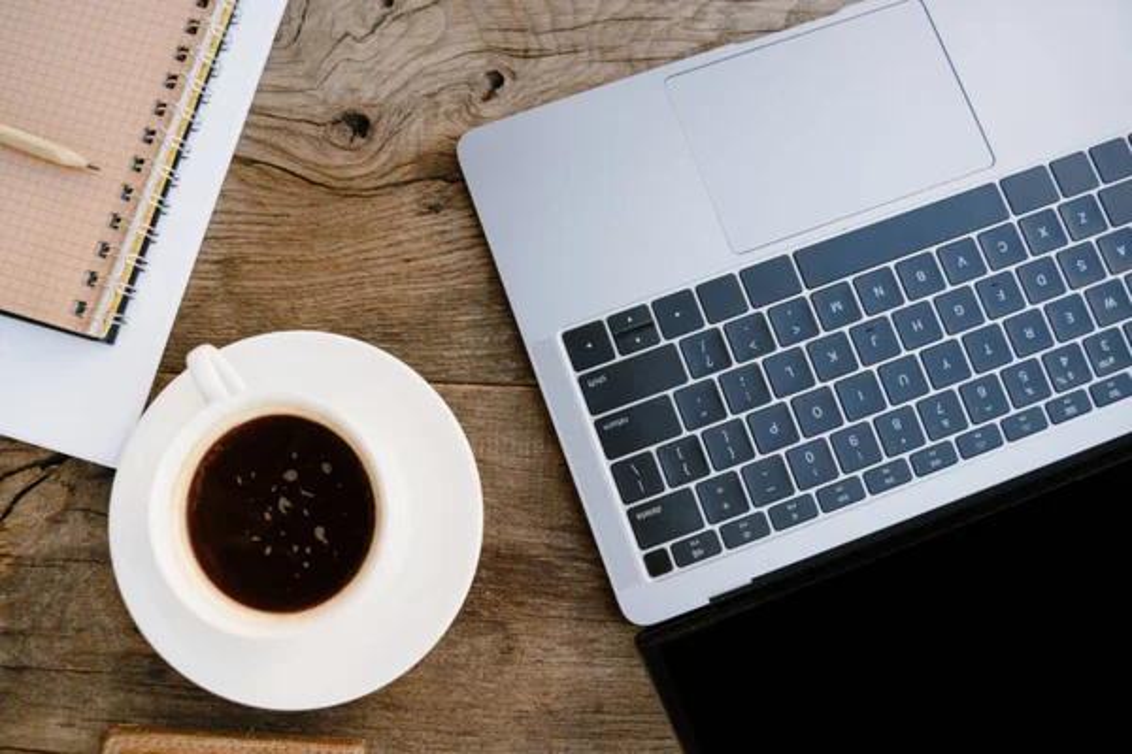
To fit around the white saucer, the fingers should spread 152 mm.
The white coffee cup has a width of 95 mm.
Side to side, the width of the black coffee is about 75 mm.
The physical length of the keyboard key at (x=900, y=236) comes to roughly 93 mm.
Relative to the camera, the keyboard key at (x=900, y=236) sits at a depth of 624 mm.
